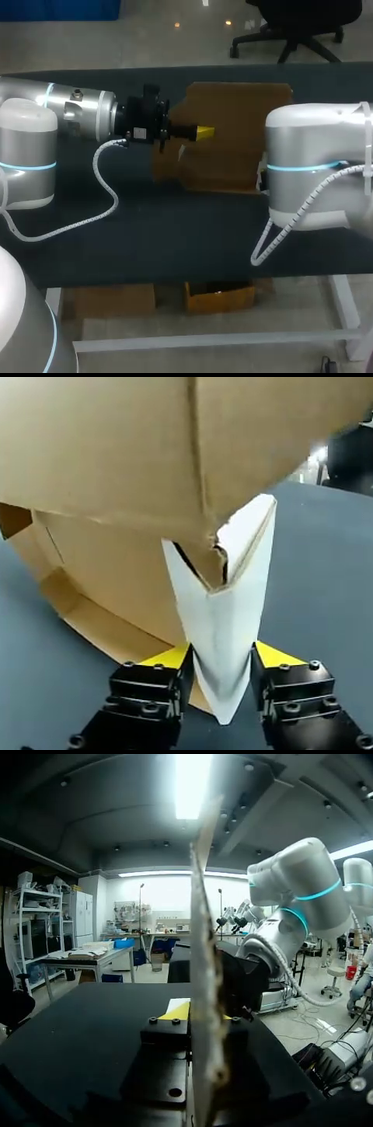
camera range to the point at 201,618 (mm): 77
d(the point at 201,618, the point at 347,608) (mm): 182
the point at 58,687 to the point at 186,747 dist (mm): 117
camera-to-point at 186,747 distance (mm): 116
